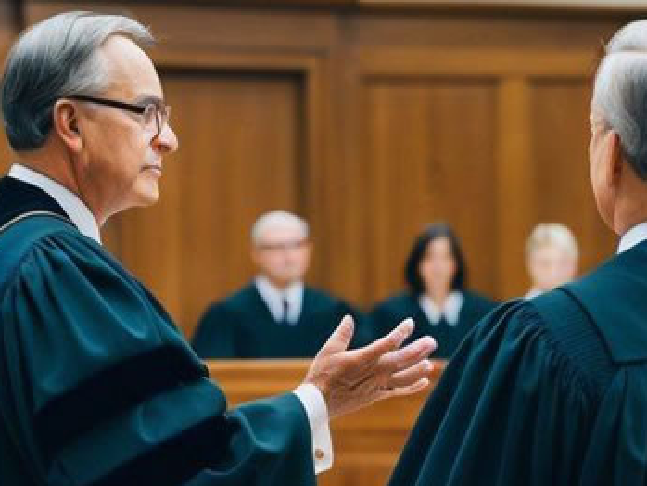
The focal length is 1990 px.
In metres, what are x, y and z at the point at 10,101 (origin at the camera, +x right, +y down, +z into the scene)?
(-0.46, -0.21, 3.02)

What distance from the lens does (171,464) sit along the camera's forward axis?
8.91ft

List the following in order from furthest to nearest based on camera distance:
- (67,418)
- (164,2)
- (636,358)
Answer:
(164,2), (67,418), (636,358)

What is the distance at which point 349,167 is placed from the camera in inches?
439

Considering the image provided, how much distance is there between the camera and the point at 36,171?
3.03 metres

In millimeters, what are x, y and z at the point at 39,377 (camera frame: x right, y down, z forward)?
(-381, 183, 2734)

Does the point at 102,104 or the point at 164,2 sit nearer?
the point at 102,104

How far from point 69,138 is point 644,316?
105 cm

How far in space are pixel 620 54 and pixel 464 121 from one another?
353 inches

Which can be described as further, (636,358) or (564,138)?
(564,138)

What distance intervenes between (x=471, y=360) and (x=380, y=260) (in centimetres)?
884

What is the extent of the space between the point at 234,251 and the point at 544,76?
6.60ft

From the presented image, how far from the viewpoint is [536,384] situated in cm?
227

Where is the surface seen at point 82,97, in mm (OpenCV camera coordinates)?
(-351, -212, 2983)

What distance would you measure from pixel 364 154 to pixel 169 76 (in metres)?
1.16

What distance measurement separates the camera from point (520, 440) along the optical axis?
2.27 m

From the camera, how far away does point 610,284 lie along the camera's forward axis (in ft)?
7.62

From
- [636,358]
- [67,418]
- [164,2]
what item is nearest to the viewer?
[636,358]

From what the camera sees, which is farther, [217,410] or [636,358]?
[217,410]

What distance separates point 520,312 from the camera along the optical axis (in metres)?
2.34

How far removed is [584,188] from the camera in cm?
1142

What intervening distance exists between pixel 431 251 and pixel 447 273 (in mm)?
133

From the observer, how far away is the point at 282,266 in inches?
373
